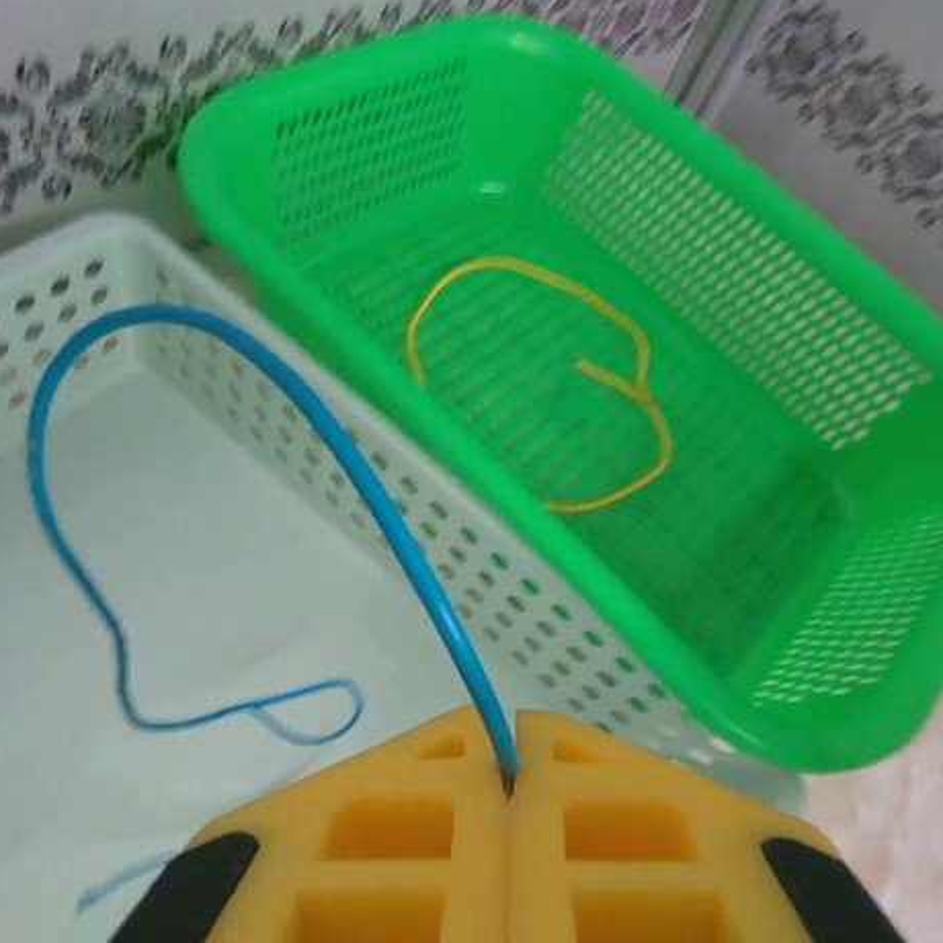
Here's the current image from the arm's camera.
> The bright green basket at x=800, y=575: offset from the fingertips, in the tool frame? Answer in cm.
Move 15.1 cm right, 16.5 cm down and 27.9 cm forward.
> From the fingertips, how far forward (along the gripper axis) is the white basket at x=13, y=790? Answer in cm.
Approximately 12.4 cm.
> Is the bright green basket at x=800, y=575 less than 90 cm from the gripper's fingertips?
yep
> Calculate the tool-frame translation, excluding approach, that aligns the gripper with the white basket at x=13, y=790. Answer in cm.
The sideways and vertical offset from the gripper's axis to the white basket at x=13, y=790 is 16.9 cm left and 14.9 cm down.
